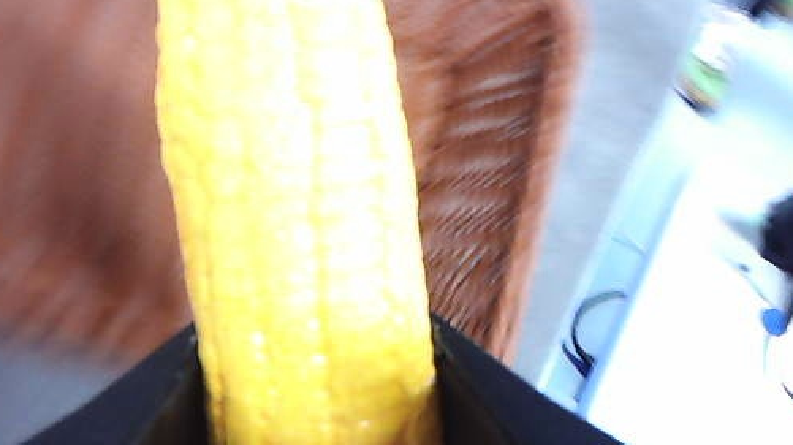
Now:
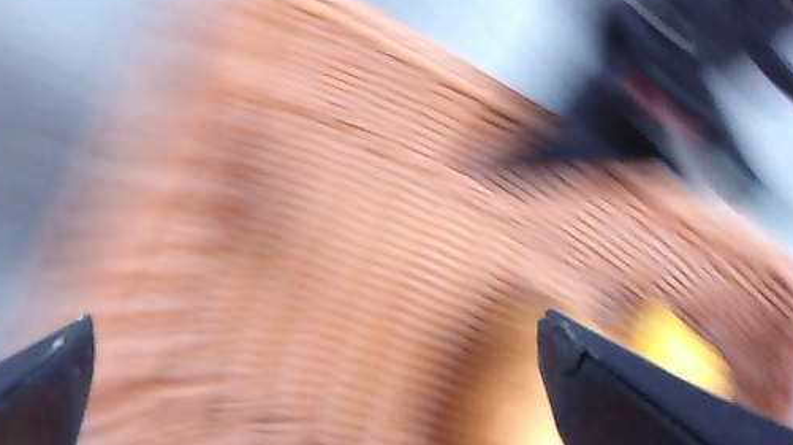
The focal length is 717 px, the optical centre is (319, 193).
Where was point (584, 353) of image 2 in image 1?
on the gripper
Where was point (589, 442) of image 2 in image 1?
on the gripper
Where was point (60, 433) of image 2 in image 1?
on the gripper
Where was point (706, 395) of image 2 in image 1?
on the gripper
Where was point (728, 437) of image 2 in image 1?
on the gripper
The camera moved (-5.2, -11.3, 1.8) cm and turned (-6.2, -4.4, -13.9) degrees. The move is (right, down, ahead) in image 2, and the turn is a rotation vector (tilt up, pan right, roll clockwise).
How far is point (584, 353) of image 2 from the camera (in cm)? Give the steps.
Match in image 1: it moves with the camera, so can't triangulate
Depth ~ 11.1 cm
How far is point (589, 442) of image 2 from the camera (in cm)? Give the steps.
Match in image 1: it moves with the camera, so can't triangulate
Depth ~ 11.0 cm
